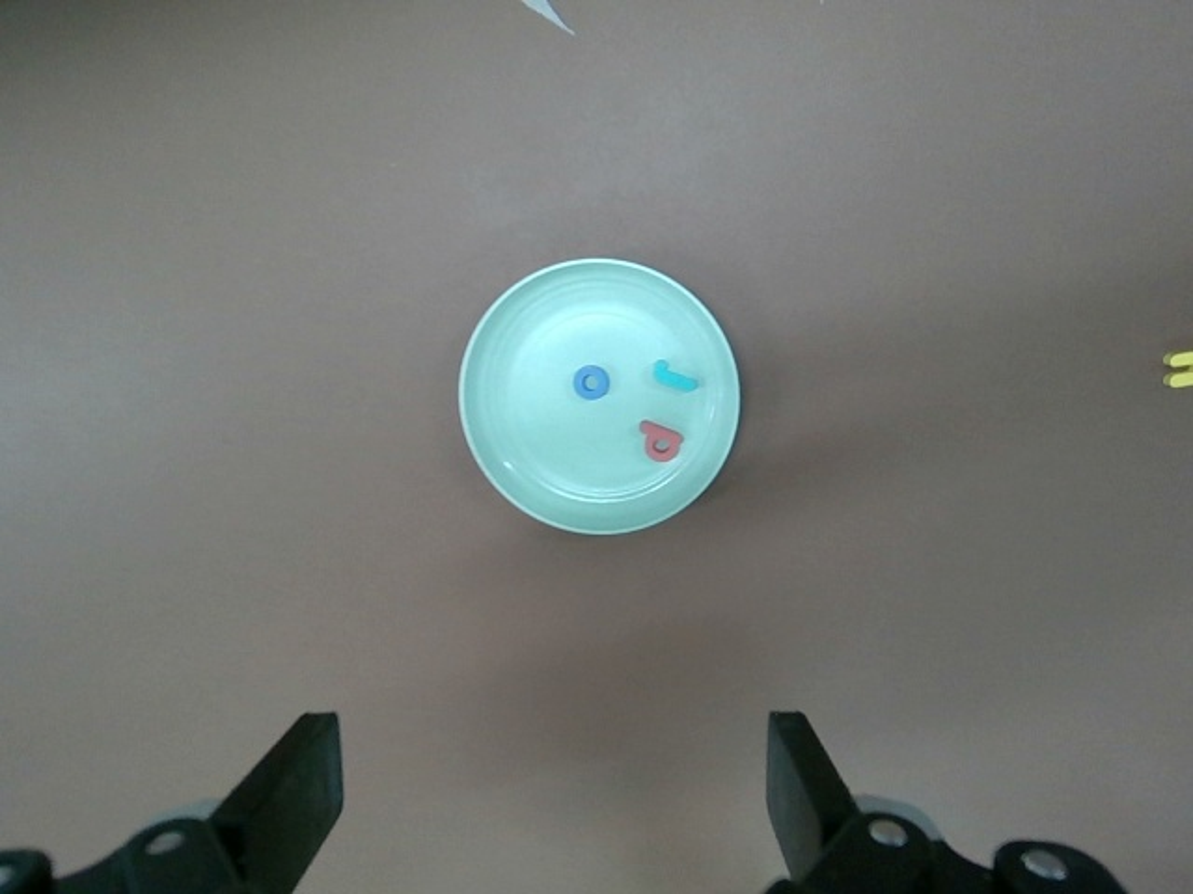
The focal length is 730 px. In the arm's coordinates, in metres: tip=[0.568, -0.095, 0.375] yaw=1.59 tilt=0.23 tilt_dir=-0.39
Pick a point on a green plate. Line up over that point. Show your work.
Green plate: pixel (599, 373)
Going straight down, the gripper lands at: (635, 388)
Gap right in the picture: about -0.026 m
Gap up in the picture: about 0.010 m
Picture right, in the arm's axes = (cos(yaw), sin(yaw)) = (cos(1.59), sin(1.59)) = (-0.019, 1.000)
Picture up, in the arm's axes = (-sin(yaw), cos(yaw)) = (-1.000, -0.019)
Move = gap right * picture right + gap up * picture up = -0.026 * (-0.019, 1.000) + 0.010 * (-1.000, -0.019) = (-0.010, -0.026) m
Goal = tip + move = (0.568, -0.095) + (-0.010, -0.026) = (0.558, -0.121) m
Length of the move = sqrt((-0.010)^2 + (-0.026)^2) = 0.028 m
Lined up before the move (within 0.02 m)? 0.028 >= 0.02, so no
